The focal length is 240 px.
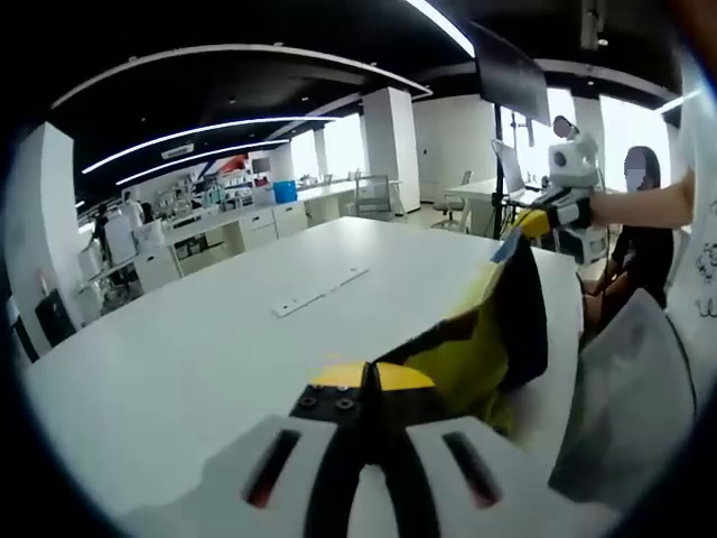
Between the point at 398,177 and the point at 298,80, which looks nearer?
the point at 298,80

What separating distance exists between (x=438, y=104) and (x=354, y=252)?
5.254m

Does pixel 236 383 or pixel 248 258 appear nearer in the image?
pixel 236 383

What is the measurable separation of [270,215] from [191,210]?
3.842 m

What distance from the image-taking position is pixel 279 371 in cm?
35.1

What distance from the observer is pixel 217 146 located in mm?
5183

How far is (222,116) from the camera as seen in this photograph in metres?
3.574

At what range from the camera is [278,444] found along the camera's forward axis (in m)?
0.049

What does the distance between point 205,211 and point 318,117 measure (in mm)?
3684

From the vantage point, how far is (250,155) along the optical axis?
239.04 inches

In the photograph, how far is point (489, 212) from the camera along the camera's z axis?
7.537 ft

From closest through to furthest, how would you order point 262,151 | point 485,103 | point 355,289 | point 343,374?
point 343,374 < point 355,289 < point 485,103 < point 262,151

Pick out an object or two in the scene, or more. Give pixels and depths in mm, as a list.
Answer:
- white table (224,346): 405 mm

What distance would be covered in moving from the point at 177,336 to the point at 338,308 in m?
0.432

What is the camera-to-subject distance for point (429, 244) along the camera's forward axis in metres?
0.825

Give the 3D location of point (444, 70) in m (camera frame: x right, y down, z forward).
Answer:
(1.387, -3.530, 3.103)

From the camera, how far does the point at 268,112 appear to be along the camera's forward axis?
4.384 metres

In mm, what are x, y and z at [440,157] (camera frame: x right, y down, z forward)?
(1633, -2370, 4810)
